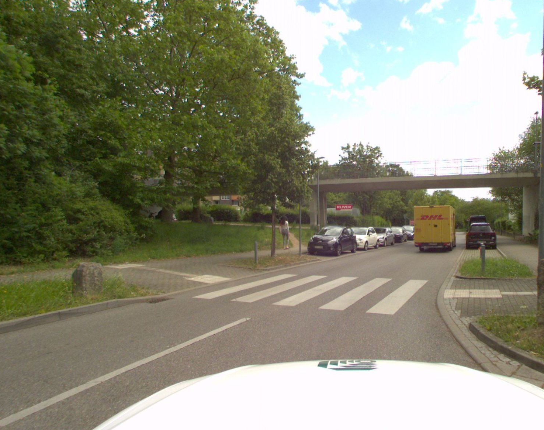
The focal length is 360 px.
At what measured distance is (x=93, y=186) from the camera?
13882 millimetres

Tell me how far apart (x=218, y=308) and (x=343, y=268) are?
6246 millimetres

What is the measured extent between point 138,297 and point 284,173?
25.1ft

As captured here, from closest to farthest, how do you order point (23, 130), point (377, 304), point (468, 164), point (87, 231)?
point (377, 304) → point (23, 130) → point (87, 231) → point (468, 164)

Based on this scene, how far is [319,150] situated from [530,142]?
1110 inches

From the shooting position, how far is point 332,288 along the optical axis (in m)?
8.32

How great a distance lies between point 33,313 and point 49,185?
26.7 ft

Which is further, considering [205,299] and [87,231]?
[87,231]

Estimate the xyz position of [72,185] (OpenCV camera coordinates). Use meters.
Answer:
(-6.00, -0.88, 12.72)

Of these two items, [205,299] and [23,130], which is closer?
[205,299]

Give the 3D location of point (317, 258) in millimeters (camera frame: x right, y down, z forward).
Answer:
(2116, 1912, 15611)

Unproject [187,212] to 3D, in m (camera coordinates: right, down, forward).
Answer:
(-9.46, -0.20, 45.78)

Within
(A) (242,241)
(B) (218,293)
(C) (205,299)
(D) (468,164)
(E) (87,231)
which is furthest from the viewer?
(D) (468,164)

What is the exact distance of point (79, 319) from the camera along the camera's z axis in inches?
254

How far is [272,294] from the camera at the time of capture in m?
7.82

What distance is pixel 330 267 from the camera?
12620mm

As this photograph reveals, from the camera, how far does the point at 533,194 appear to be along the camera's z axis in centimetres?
2624

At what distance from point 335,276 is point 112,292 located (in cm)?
545

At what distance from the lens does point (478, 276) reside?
8.50m

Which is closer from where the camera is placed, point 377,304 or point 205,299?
point 377,304

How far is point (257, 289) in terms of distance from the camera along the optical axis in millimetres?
8496

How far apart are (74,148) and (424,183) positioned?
23.5m

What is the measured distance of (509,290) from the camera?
21.0 ft
